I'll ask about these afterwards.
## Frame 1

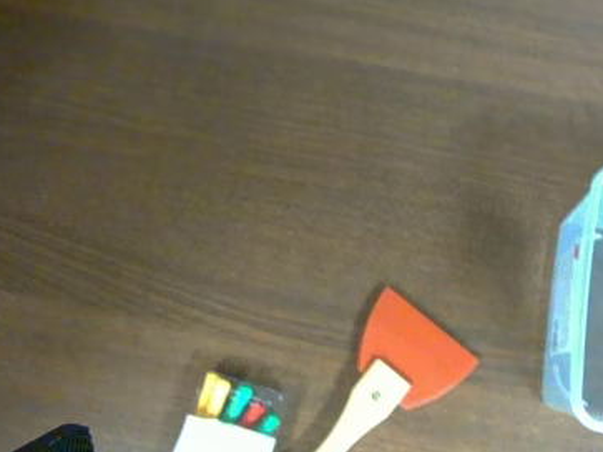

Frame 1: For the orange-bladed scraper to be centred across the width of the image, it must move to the left.
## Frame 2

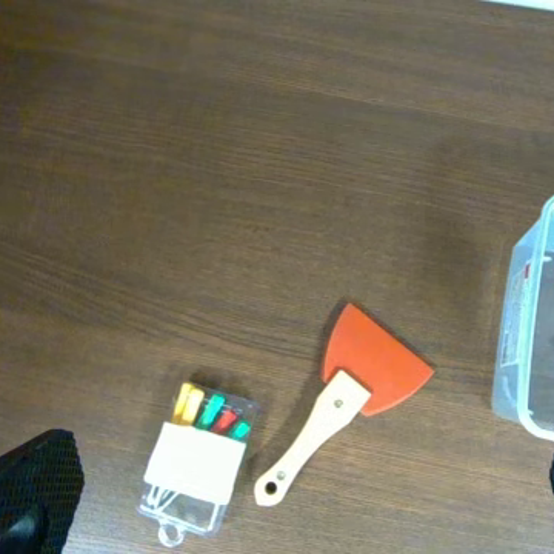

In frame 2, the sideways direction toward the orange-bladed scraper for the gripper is right.
